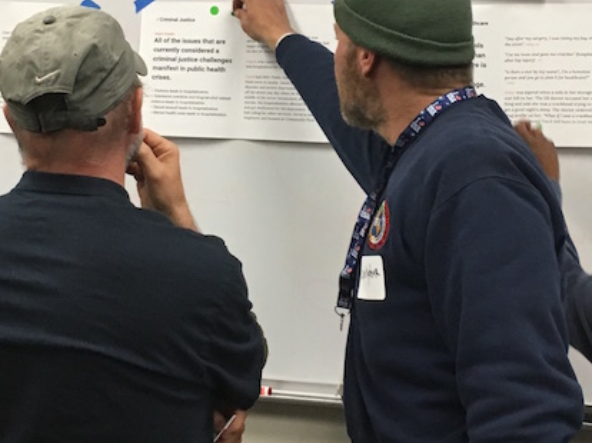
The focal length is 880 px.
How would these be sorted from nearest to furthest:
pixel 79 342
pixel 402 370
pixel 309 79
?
1. pixel 79 342
2. pixel 402 370
3. pixel 309 79

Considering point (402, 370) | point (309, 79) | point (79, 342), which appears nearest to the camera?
point (79, 342)

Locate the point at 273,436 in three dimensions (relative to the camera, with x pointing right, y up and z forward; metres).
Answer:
(-0.04, -0.43, 1.85)

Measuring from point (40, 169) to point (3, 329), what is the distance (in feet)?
0.69

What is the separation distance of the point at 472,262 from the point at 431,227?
76 millimetres

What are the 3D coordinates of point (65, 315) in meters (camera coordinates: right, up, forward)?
(-0.26, -0.10, 1.03)

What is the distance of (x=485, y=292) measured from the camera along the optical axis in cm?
113

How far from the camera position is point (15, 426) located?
41.7 inches

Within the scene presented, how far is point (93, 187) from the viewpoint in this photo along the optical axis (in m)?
1.09

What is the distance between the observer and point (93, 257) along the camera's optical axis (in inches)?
40.8

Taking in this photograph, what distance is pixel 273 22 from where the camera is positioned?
66.7 inches

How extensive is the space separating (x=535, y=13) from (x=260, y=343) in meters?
0.89

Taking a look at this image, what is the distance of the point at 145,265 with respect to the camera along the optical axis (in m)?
1.04

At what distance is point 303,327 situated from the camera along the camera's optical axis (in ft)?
5.90

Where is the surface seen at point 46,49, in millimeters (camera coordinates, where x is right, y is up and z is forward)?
(-310, 215, 1078)

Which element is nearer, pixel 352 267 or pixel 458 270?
pixel 458 270

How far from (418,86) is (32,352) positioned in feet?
2.15

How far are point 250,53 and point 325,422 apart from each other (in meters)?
0.76

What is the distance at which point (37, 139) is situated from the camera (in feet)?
3.64

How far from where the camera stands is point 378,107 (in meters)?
1.34

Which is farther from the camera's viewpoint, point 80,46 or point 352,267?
point 352,267

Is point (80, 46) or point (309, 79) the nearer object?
point (80, 46)

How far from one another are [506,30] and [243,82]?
525mm
